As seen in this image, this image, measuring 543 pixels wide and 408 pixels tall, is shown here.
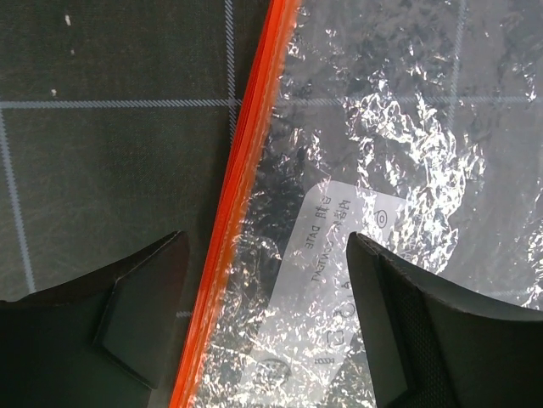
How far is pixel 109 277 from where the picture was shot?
0.291 ft

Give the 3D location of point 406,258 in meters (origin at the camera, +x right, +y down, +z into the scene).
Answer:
(0.073, 0.030, 0.181)

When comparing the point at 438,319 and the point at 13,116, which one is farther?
the point at 13,116

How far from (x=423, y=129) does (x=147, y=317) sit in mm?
150

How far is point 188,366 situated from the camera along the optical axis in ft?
0.582

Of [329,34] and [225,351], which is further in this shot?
[225,351]

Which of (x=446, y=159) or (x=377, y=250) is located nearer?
(x=377, y=250)

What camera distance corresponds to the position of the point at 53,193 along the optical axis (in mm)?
157

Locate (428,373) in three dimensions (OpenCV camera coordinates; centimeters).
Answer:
(3.4, 3.7, 7.2)

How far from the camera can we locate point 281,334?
0.607ft

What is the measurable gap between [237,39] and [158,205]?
3.38 inches

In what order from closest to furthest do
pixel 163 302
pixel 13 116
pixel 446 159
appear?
pixel 163 302 → pixel 13 116 → pixel 446 159

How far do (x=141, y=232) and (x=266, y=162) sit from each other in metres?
0.071

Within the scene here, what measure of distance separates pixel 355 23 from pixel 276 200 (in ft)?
0.296

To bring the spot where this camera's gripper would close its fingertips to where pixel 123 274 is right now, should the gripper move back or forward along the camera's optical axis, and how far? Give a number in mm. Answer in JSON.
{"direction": "back", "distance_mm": 57}

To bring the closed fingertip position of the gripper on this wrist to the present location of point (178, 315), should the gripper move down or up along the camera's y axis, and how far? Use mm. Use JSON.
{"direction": "down", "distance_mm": 42}

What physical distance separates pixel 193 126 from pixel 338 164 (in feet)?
0.239

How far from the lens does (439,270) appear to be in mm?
185

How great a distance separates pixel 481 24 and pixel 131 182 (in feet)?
0.603

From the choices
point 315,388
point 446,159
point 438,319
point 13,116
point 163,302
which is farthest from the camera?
point 315,388

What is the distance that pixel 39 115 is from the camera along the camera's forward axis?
14.9cm

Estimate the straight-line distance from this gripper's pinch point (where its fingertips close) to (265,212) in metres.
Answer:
0.023

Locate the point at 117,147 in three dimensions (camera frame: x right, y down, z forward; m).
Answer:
(-0.073, -0.026, 0.155)

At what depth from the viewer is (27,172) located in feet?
0.504

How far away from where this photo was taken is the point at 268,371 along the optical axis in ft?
0.622

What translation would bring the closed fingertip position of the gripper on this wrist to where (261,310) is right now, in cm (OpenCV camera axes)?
(-0.3, 4.0, 3.1)

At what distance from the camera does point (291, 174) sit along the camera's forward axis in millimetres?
165
